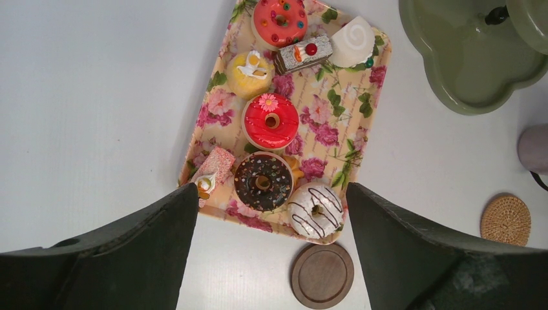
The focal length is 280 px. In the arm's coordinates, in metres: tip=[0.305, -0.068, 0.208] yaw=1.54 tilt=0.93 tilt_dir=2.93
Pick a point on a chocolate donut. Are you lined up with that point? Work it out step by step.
Chocolate donut: at (263, 177)
Where the gripper would land if it went straight down: (238, 176)
Offset right in the picture ≈ 0.029 m
Offset up in the picture ≈ -0.001 m
Picture right, in the arm's axes = (cos(yaw), sin(yaw)) = (cos(1.54), sin(1.54)) = (0.031, 1.000)
Picture up, in the arm's axes = (-sin(yaw), cos(yaw)) = (-1.000, 0.031)
Move = offset right × picture right + offset up × picture up = 0.029 × (0.031, 1.000) + (-0.001) × (-1.000, 0.031) = (0.002, 0.029) m
Goal = tip + move = (0.305, -0.068) + (0.002, 0.029) = (0.307, -0.039) m
Length of the move = √(0.002² + 0.029²) = 0.029 m
Lined up (within 0.02 m)? 0.029 ≥ 0.02, so no
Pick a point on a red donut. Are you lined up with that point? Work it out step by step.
Red donut: at (271, 116)
Where the gripper would land if it went straight down: (238, 176)
Offset right in the picture ≈ 0.040 m
Offset up in the picture ≈ 0.071 m
Picture right, in the arm's axes = (cos(yaw), sin(yaw)) = (cos(1.54), sin(1.54)) = (0.031, 1.000)
Picture up, in the arm's axes = (-sin(yaw), cos(yaw)) = (-1.000, 0.031)
Move = offset right × picture right + offset up × picture up = 0.040 × (0.031, 1.000) + 0.071 × (-1.000, 0.031) = (-0.070, 0.042) m
Goal = tip + move = (0.305, -0.068) + (-0.070, 0.042) = (0.235, -0.026) m
Length of the move = √((-0.070)² + 0.042²) = 0.082 m
Lined up (within 0.02 m)? 0.082 ≥ 0.02, so no
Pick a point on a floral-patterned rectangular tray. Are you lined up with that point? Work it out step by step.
Floral-patterned rectangular tray: at (333, 93)
Where the gripper would land if it went straight down: (238, 176)
Offset right in the picture ≈ 0.129 m
Offset up in the picture ≈ 0.107 m
Picture right, in the arm's axes = (cos(yaw), sin(yaw)) = (cos(1.54), sin(1.54)) = (0.031, 1.000)
Picture up, in the arm's axes = (-sin(yaw), cos(yaw)) = (-1.000, 0.031)
Move = offset right × picture right + offset up × picture up = 0.129 × (0.031, 1.000) + 0.107 × (-1.000, 0.031) = (-0.103, 0.132) m
Goal = tip + move = (0.305, -0.068) + (-0.103, 0.132) = (0.202, 0.064) m
Length of the move = √((-0.103)² + 0.132²) = 0.167 m
Lined up (within 0.02 m)? 0.167 ≥ 0.02, so no
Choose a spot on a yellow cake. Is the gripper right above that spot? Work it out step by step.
Yellow cake: at (250, 69)
Where the gripper would land if it went straight down: (238, 176)
Offset right in the picture ≈ 0.012 m
Offset up in the picture ≈ 0.119 m
Picture right, in the arm's axes = (cos(yaw), sin(yaw)) = (cos(1.54), sin(1.54)) = (0.031, 1.000)
Picture up, in the arm's axes = (-sin(yaw), cos(yaw)) = (-1.000, 0.031)
Move = offset right × picture right + offset up × picture up = 0.012 × (0.031, 1.000) + 0.119 × (-1.000, 0.031) = (-0.119, 0.016) m
Goal = tip + move = (0.305, -0.068) + (-0.119, 0.016) = (0.186, -0.052) m
Length of the move = √((-0.119)² + 0.016²) = 0.120 m
Lined up (within 0.02 m)? 0.120 ≥ 0.02, so no
